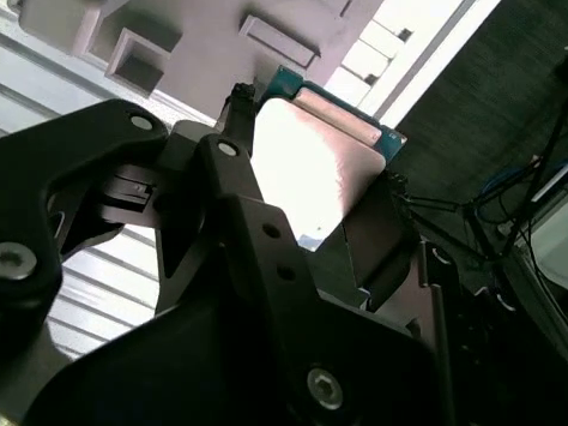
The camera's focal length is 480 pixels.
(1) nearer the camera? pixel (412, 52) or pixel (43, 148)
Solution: pixel (43, 148)
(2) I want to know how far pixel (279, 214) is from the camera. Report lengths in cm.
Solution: approximately 9.3 centimetres
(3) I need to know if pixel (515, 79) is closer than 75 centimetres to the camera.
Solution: nope
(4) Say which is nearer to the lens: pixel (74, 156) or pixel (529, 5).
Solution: pixel (74, 156)
